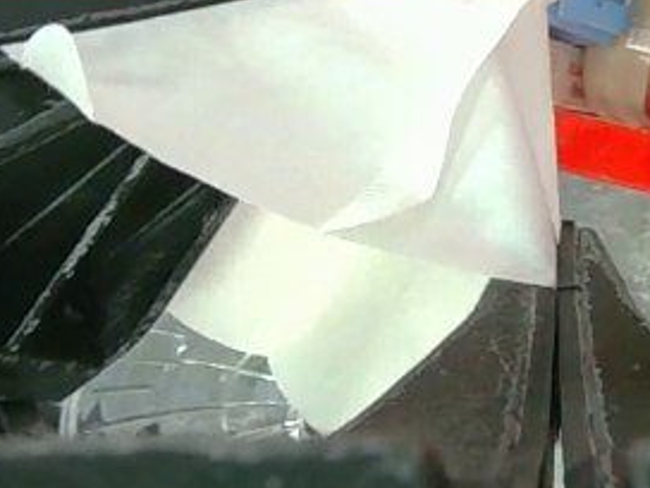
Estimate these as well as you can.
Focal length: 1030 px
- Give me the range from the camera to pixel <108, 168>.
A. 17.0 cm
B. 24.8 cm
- A
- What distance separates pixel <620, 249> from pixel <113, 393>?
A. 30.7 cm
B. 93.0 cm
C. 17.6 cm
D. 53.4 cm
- A
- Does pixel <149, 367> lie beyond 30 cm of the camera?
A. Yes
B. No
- A
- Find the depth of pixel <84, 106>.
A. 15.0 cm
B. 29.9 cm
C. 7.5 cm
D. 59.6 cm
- A
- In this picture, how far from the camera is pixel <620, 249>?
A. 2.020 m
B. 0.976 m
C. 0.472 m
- C
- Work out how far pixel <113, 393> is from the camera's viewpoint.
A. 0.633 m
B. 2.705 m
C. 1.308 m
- A
